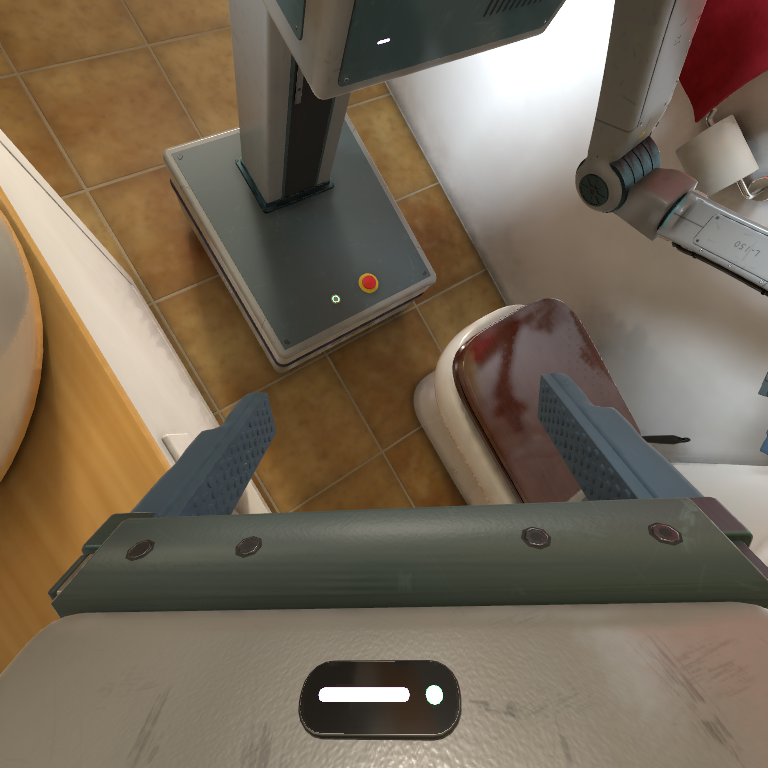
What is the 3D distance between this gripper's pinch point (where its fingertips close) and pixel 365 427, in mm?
992

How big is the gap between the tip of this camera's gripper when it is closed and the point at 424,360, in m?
1.071

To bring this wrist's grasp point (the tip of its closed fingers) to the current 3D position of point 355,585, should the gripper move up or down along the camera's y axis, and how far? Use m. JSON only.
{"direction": "down", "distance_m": 0.023}

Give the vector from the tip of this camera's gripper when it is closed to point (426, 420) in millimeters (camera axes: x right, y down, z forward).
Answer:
(118, 99, 990)

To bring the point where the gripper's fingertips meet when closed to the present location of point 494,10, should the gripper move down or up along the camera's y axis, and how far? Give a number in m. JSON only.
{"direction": "up", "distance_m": 0.343}

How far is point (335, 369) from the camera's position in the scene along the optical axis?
1.141 metres

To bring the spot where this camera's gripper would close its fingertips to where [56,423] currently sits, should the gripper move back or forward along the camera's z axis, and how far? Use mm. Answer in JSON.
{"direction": "forward", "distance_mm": 136}

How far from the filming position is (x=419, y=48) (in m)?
0.344

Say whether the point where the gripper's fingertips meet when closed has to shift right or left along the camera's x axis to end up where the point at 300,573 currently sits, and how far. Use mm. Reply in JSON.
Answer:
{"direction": "left", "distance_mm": 21}

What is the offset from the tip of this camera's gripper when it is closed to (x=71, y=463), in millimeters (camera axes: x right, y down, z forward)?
(-247, 52, 136)

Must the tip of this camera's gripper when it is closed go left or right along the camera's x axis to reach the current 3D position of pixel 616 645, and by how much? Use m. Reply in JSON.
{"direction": "right", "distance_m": 0.022}

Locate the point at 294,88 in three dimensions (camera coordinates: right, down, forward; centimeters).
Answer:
(-13.5, -44.6, 59.0)

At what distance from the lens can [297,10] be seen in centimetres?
29.8

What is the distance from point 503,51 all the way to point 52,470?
3.848ft

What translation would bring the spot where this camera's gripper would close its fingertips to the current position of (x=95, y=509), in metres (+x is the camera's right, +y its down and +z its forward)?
(-0.230, 0.088, 0.137)

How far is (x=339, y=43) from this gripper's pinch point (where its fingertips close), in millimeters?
299

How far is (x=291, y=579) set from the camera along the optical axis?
0.208ft

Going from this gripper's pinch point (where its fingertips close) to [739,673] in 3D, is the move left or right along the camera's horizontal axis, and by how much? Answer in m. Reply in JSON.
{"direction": "right", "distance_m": 0.034}

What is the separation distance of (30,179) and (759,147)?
1095mm

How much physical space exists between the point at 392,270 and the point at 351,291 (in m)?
0.118
